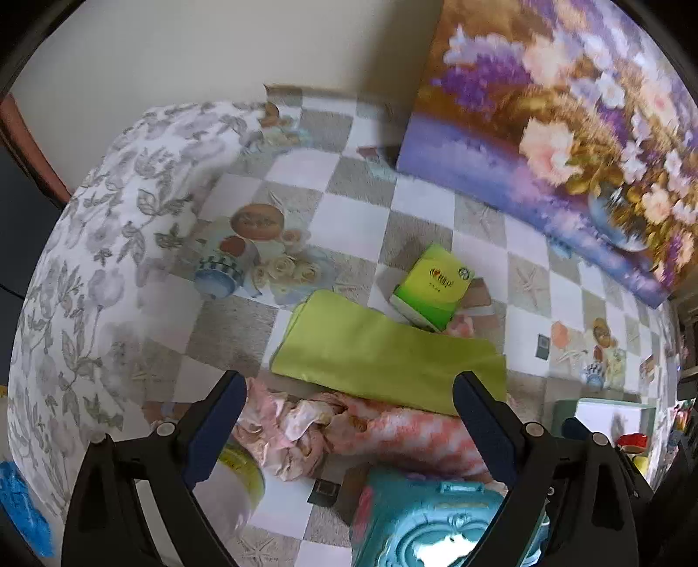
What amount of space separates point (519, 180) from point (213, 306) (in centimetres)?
32.7

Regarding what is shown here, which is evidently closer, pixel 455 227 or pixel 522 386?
pixel 522 386

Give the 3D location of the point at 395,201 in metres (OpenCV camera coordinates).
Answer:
(0.048, -0.098, 0.252)

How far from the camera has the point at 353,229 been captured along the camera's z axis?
237 mm

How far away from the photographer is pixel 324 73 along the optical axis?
0.259 metres

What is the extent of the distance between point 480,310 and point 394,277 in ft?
0.281

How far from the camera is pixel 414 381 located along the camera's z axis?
0.603 ft

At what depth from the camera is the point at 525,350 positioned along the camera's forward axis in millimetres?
214

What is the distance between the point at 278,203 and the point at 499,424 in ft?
0.804

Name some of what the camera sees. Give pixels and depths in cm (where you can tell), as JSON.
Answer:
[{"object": "crumpled pale pink cloth", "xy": [292, 427], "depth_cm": 15.5}, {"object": "white jar", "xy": [236, 480], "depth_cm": 11.4}, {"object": "green tissue pack", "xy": [431, 288], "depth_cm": 19.9}, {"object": "pink-and-white zigzag cloth", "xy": [406, 432], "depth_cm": 14.2}, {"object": "folded lime-green cloth", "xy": [384, 353], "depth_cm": 20.2}, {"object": "flower painting", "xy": [567, 131]}]

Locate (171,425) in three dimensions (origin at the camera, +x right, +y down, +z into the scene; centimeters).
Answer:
(-5.8, 4.2, 6.7)

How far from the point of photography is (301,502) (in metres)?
0.161

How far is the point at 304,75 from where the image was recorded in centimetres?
26.4

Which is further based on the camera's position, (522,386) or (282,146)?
(282,146)

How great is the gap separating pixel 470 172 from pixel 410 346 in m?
0.193

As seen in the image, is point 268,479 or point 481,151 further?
point 481,151

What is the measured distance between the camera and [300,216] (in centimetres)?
23.7

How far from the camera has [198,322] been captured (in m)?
0.198
